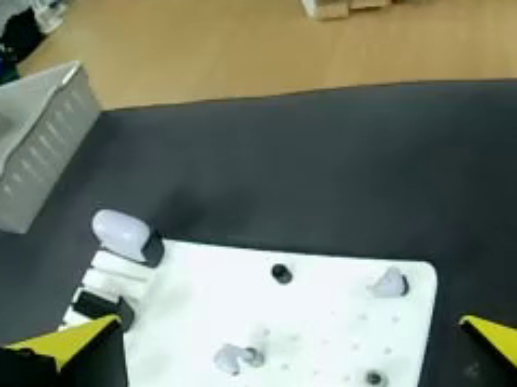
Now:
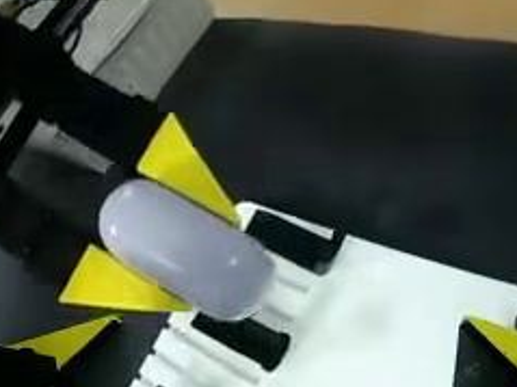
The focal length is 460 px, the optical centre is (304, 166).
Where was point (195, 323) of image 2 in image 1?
[75, 309]
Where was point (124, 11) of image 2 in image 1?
[29, 110]
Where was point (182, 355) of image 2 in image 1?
hidden
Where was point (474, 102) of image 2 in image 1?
[266, 139]
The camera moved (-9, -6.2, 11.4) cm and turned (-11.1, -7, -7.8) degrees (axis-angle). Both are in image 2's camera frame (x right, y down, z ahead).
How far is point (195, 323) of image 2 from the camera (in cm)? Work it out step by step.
In image 1: (75, 309)
Lens distortion: too large to triangulate
Estimated depth ≈ 24.2 cm
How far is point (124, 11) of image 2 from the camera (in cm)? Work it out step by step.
In image 1: (29, 110)
Lens distortion: too large to triangulate
Estimated depth ≈ 55.0 cm
